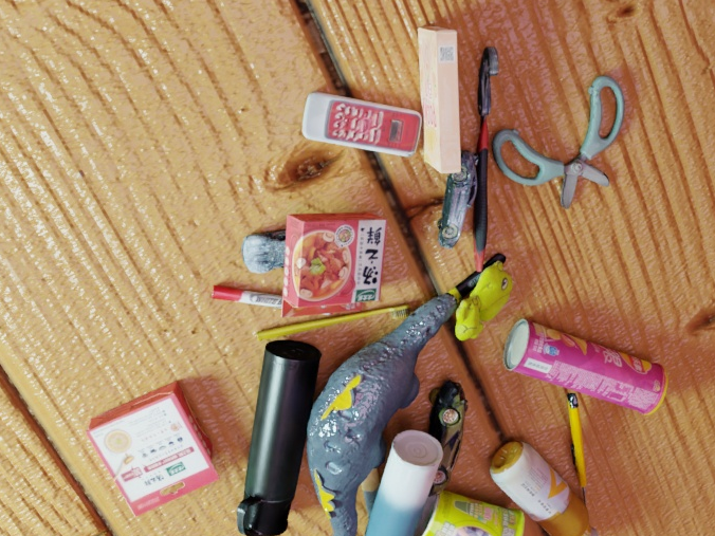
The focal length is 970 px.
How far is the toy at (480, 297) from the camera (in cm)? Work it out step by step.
Edge pixels: (505, 271), (457, 339)
True span across the view ≈ 10.5 cm
Apparent span = √((505 − 457)² + (339 − 271)²) = 83 px
Depth = focal length × true span ÷ apparent span = 970 × 10.5 ÷ 83 = 122.7 cm
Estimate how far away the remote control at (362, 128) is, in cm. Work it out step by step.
Edge pixels: (303, 113), (420, 134)
True span across the view ≈ 13.9 cm
Apparent span = √((420 − 303)² + (134 − 113)²) = 119 px
Depth = focal length × true span ÷ apparent span = 970 × 13.9 ÷ 119 = 113.3 cm
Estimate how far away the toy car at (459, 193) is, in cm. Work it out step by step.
Edge pixels: (466, 150), (449, 248)
True span across the view ≈ 12.0 cm
Apparent span = √((466 − 449)² + (248 − 150)²) = 99 px
Depth = focal length × true span ÷ apparent span = 970 × 12.0 ÷ 99 = 117.6 cm
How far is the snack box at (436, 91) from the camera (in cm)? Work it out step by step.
Edge pixels: (436, 27), (442, 174)
True span across the view ≈ 16.8 cm
Apparent span = √((442 − 436)² + (174 − 27)²) = 147 px
Depth = focal length × true span ÷ apparent span = 970 × 16.8 ÷ 147 = 110.9 cm
